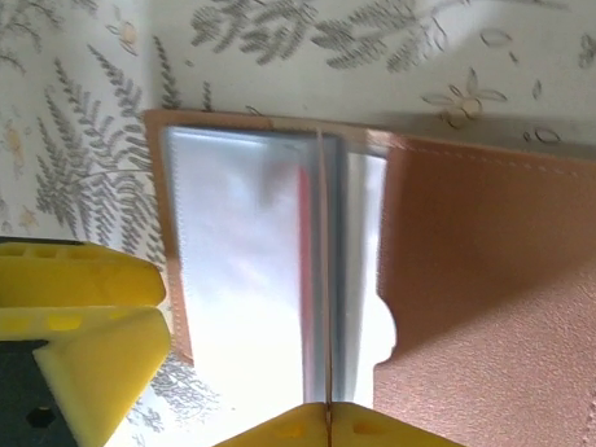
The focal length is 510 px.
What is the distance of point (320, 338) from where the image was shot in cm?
14.7

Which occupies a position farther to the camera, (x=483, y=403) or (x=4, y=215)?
(x=4, y=215)

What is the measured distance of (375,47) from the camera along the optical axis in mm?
126

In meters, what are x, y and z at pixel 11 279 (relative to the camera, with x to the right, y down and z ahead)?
(-0.100, 0.019, 0.180)

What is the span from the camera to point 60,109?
0.765 ft

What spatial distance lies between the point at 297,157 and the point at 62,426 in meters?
0.092

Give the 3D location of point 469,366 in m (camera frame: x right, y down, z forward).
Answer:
(0.042, 0.035, 0.121)

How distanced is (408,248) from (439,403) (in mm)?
43

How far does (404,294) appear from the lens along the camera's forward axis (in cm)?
12.7

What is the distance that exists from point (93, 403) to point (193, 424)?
4.45 inches

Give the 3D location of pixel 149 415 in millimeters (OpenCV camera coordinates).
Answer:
(-77, 100, 264)

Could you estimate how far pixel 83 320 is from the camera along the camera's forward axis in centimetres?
14.1

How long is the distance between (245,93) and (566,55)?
0.092 meters

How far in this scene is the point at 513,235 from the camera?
10.6 centimetres

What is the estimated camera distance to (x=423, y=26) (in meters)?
0.117

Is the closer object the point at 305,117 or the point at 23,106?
the point at 305,117

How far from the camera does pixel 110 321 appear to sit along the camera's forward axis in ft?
0.465

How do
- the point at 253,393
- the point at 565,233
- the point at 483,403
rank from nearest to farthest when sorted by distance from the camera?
1. the point at 565,233
2. the point at 483,403
3. the point at 253,393

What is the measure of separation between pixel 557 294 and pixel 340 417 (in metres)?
0.055

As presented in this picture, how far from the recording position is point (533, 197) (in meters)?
0.102

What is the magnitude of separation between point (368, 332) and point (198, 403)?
0.399 feet

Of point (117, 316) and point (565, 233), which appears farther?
point (117, 316)

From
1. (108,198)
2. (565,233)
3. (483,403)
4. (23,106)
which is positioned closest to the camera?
(565,233)
